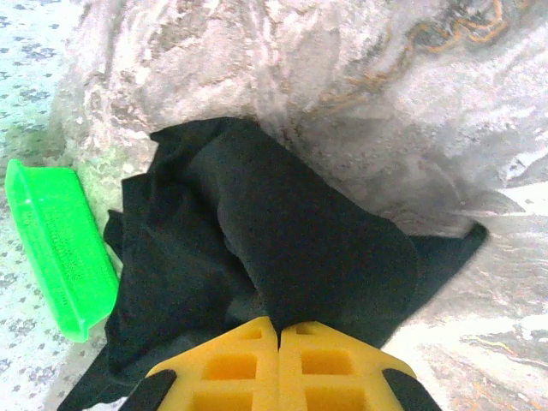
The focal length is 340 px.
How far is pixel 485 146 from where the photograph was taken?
0.606ft

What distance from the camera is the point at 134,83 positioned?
42.8 centimetres

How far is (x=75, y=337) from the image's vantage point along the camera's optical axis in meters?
0.695

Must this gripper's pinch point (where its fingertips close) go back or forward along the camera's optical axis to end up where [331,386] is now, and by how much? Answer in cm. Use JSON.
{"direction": "back", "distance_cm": 3.3}

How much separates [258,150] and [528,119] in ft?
0.514

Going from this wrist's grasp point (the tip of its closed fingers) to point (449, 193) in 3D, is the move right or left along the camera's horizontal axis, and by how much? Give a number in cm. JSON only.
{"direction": "right", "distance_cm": 10.6}

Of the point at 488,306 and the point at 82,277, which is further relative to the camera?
the point at 82,277

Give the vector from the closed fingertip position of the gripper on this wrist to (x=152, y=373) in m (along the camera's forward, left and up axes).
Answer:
(-0.031, 0.024, 0.004)

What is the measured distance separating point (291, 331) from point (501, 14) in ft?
0.612

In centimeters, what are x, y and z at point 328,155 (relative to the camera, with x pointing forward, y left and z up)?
(25.8, -4.1, 3.9)

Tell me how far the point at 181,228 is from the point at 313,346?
0.270 m

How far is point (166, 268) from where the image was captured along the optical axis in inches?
13.70

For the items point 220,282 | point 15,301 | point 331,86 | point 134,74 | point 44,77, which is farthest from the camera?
point 15,301

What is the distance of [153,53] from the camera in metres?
0.381

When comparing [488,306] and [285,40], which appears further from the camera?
[285,40]

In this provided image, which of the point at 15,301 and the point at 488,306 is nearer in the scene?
the point at 488,306

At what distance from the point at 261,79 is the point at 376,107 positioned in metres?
0.108

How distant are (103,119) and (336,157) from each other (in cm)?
43.1

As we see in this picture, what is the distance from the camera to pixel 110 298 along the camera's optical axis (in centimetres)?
66.1

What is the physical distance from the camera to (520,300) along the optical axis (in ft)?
0.637

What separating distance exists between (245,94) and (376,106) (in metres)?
0.128

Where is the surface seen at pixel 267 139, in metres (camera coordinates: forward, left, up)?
(0.258, 0.006, 0.051)

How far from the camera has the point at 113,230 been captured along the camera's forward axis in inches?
22.96

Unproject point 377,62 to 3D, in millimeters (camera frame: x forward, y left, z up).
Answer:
(213, -65, 92)

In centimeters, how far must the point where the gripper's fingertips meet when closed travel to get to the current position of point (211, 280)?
23.8

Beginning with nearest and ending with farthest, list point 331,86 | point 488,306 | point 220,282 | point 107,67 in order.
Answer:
point 488,306 → point 331,86 → point 220,282 → point 107,67

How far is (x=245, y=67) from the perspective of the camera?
291 millimetres
